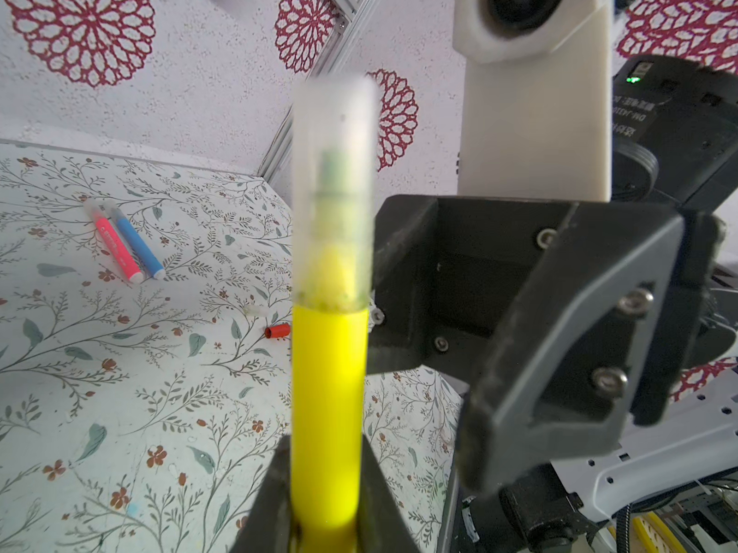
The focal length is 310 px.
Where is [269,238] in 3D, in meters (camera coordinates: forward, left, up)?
(0.611, 0.207, 0.072)

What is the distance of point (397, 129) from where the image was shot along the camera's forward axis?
707mm

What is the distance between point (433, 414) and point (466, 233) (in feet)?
1.760

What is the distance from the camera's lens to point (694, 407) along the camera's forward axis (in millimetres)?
345

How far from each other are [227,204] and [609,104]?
0.613m

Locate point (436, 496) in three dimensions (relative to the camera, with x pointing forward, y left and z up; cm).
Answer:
(45.7, -9.2, -28.9)

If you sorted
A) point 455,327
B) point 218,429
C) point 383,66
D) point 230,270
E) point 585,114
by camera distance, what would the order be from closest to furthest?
1. point 585,114
2. point 455,327
3. point 218,429
4. point 230,270
5. point 383,66

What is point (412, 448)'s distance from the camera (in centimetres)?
48.7

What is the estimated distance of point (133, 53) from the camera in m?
0.424

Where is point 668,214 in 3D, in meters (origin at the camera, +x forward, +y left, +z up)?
(0.088, -0.073, 0.015)

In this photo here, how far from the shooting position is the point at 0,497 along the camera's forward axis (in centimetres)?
17.2

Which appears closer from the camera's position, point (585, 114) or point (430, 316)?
point (585, 114)

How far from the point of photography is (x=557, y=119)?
0.356 feet

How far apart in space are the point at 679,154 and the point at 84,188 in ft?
1.873

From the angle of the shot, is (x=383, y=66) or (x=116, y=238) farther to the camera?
(x=383, y=66)

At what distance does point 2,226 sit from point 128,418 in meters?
0.239

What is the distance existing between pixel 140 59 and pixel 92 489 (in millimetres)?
545

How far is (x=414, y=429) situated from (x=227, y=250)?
416 millimetres

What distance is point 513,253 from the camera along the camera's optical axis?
0.113 metres

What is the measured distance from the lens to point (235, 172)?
760 millimetres

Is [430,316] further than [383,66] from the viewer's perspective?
No

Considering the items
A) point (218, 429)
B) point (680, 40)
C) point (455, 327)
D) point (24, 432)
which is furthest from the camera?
point (680, 40)

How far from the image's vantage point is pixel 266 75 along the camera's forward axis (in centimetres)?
63.5
